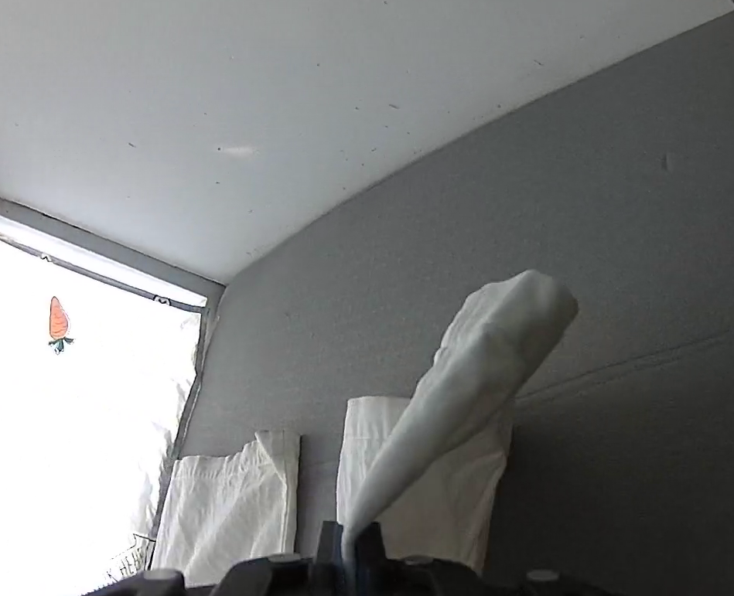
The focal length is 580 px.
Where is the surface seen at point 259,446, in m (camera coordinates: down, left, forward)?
(0.128, 0.094, 0.484)

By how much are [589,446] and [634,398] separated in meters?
0.029

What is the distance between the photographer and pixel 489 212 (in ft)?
1.162

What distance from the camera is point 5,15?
1.176 ft

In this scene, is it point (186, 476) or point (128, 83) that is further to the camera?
point (186, 476)

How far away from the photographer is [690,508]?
18.2 centimetres

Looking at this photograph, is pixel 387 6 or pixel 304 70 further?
pixel 304 70

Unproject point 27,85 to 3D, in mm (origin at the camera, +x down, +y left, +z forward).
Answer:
(-210, 307, 442)

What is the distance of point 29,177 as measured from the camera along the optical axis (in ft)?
1.959

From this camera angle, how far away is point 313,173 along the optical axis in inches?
20.70

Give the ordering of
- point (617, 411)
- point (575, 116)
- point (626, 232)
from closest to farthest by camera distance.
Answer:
point (617, 411) < point (626, 232) < point (575, 116)

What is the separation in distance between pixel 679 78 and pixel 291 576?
314 millimetres

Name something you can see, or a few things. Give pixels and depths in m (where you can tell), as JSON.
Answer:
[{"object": "grey table", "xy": [691, 287], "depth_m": 0.226}, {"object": "white trousers", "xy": [466, 387]}, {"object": "white wall", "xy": [188, 47], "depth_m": 0.392}]

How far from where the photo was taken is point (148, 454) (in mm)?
693

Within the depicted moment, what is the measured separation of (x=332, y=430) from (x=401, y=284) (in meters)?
0.115

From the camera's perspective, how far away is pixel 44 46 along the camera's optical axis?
0.395 m

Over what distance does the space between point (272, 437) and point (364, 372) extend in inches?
4.93

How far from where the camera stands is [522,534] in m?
0.241
